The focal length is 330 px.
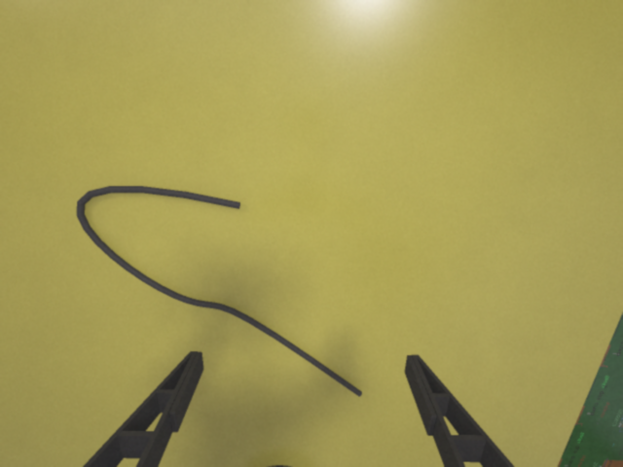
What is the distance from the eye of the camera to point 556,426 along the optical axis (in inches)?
12.89

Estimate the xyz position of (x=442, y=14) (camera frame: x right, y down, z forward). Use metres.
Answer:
(0.085, -0.143, 0.212)

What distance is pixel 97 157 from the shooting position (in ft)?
0.781

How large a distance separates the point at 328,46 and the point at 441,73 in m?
0.079

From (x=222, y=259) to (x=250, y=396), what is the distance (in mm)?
143

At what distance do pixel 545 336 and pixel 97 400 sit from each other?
16.53 inches

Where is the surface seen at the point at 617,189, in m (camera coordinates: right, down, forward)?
(0.235, -0.034, 0.250)

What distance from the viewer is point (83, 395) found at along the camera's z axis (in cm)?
30.8

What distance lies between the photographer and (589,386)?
0.311 metres

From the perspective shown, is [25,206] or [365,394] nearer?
[25,206]

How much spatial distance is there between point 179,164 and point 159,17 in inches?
3.69

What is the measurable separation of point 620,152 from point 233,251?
303mm

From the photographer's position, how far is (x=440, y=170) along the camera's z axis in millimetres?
244

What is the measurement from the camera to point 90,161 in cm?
23.9

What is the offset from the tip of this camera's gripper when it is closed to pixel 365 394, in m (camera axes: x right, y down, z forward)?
(0.055, 0.092, 0.154)

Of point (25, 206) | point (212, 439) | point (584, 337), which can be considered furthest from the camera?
point (212, 439)

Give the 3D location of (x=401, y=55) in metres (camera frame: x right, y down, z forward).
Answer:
(0.061, -0.120, 0.219)

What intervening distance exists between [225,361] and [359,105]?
246mm

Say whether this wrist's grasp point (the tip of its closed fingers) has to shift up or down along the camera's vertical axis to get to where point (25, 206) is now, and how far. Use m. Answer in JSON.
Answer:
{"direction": "up", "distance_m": 0.082}

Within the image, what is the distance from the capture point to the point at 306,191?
248 millimetres

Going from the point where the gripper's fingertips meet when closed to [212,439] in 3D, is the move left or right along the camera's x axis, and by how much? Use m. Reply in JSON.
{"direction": "left", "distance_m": 0.096}

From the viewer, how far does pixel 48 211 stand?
0.251m

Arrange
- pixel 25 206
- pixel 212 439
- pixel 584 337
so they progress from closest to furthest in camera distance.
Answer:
pixel 25 206 < pixel 584 337 < pixel 212 439

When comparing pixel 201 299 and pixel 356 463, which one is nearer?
pixel 201 299

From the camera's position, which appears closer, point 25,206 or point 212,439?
point 25,206

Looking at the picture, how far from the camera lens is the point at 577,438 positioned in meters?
1.616

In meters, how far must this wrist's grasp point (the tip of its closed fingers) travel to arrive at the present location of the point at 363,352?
0.155
